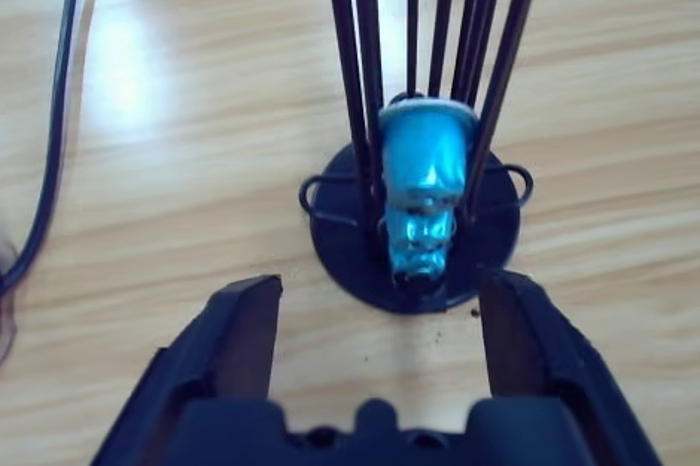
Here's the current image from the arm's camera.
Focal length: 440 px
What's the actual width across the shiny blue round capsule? 25 millimetres
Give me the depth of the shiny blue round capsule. 134 millimetres
